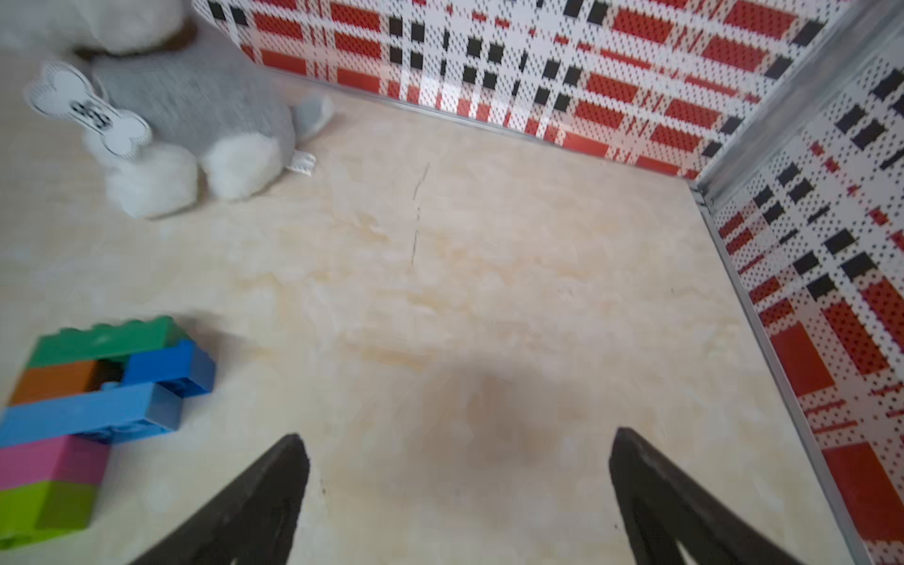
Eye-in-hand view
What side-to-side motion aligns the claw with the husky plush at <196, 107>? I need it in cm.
left 19.8 cm
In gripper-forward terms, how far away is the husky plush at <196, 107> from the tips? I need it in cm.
20.6 cm
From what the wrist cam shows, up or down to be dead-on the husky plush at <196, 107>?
up
